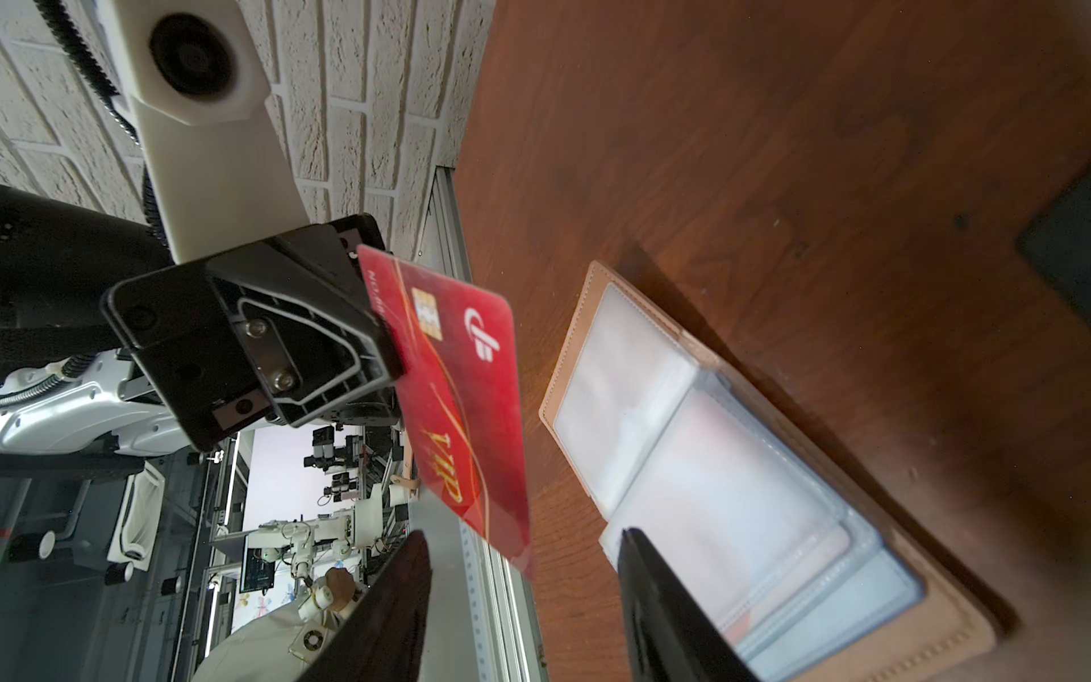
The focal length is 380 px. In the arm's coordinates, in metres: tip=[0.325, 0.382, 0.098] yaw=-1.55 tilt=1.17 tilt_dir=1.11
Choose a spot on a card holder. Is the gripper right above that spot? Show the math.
Card holder: at (708, 472)
Where the gripper would land: (742, 486)
Gap right in the picture ≈ -0.013 m
Gap up in the picture ≈ 0.000 m
Picture right, in the arm's axes = (cos(yaw), sin(yaw)) = (cos(-1.55), sin(-1.55)) = (0.021, -1.000)
Picture up, in the arm's axes = (-sin(yaw), cos(yaw)) = (1.000, 0.021)
Move = gap right × picture right + gap up × picture up = -0.013 × (0.021, -1.000) + 0.000 × (1.000, 0.021) = (0.000, 0.013) m
Target = tip + move = (0.325, 0.382) + (0.000, 0.013) = (0.325, 0.395) m
Distance to move = √(0.000² + 0.013²) = 0.013 m
Lined up (within 0.02 m)? 0.013 < 0.02, so yes
